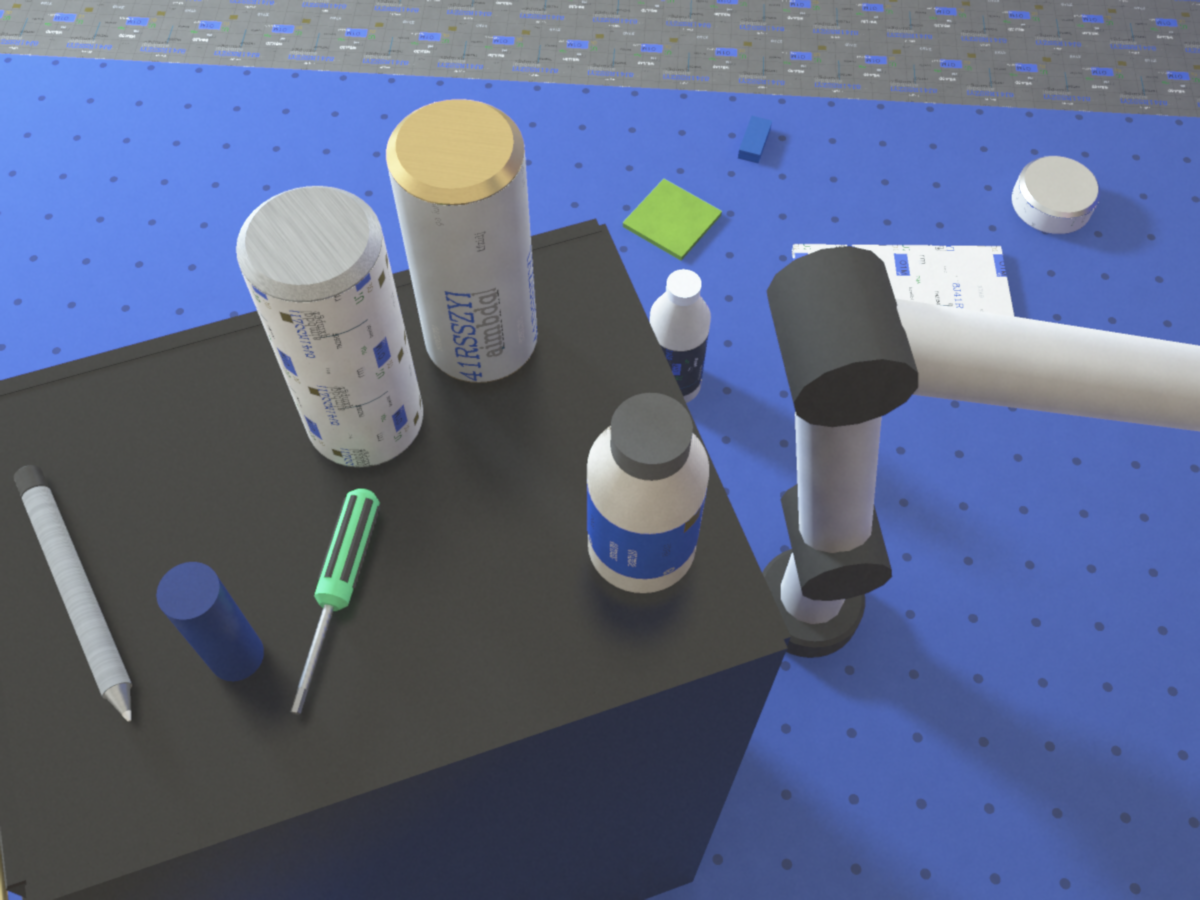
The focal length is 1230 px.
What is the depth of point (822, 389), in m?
0.690
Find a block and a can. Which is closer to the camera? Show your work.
Block: pixel (754, 139), depth ≈ 136.1 cm
Can: pixel (467, 236), depth ≈ 47.9 cm
Comparison: 47.9 < 136.1
Closer to the camera: can
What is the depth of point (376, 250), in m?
0.449
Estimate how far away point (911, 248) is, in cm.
129.4
